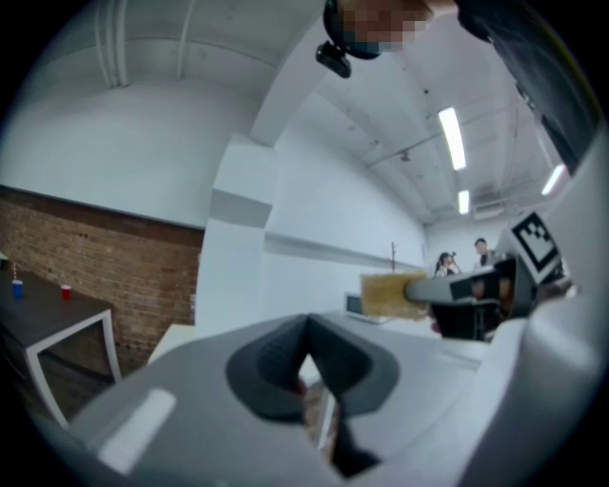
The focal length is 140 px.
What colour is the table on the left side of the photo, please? The table has a dark top and white legs.
Of the spot at [392, 293] and pixel [418, 158], which lies nearer to the camera? The spot at [392, 293].
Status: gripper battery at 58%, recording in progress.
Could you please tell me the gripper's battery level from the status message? It is at 58%.
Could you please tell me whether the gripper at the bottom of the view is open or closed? The gripper appears to be slightly open, with a narrow gap between its jaws.
Let me check the distance from pixel [302, 260] to the spot at [392, 293]. Use feet. 3.9 ft.
Tell me the distance from the viewpoint to pixel [328, 243]. Use feet. 4.6 ft.
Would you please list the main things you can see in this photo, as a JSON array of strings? ["gripper", "table", "cups", "wall", "ceiling lights", "people", "square black-and-white marker"]
Guess how far pixel [201, 301] is from the lens. Use feet. 2.4 ft.
